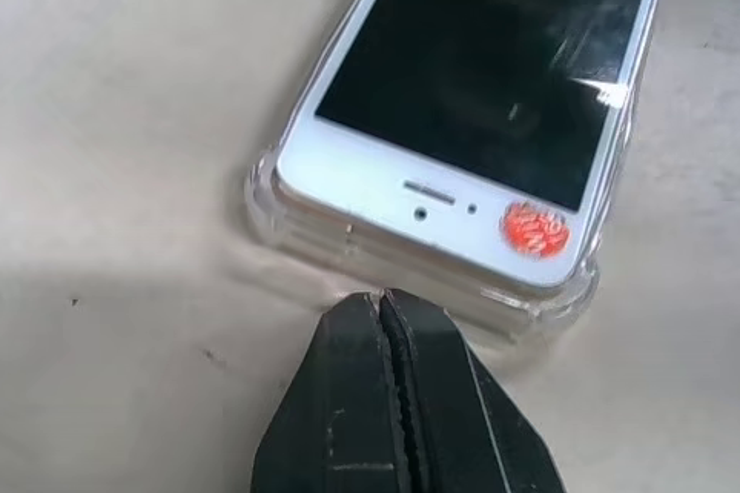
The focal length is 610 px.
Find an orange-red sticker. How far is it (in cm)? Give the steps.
Position in the image: (538, 231)
Endpoints: (503, 219), (565, 246)
Size in the image = √((565 - 503)² + (246 - 219)²) = 68 px
Physical size ≈ 1.2 cm
Distance = focal length × physical size / size in the image = 610 × 1.2 / 68 = 10.8 cm
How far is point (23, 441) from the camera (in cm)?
9.1
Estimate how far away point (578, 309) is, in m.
0.104
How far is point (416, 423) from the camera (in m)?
0.065
